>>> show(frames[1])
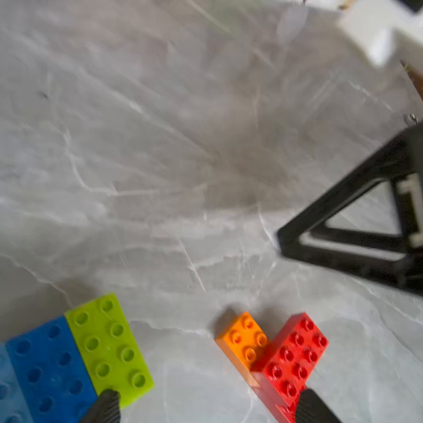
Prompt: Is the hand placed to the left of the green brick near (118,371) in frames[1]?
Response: no

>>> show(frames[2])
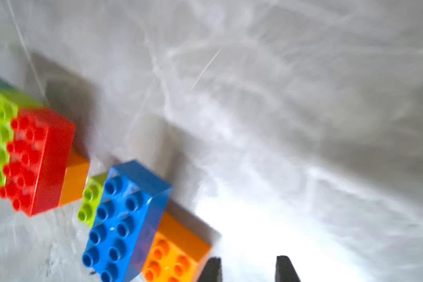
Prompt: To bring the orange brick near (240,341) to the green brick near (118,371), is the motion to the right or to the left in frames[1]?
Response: left

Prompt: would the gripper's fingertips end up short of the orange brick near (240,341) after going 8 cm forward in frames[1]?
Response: yes

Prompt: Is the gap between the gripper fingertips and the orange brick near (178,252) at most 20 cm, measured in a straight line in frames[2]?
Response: yes

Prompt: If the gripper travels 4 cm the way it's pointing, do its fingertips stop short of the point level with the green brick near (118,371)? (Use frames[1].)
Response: yes

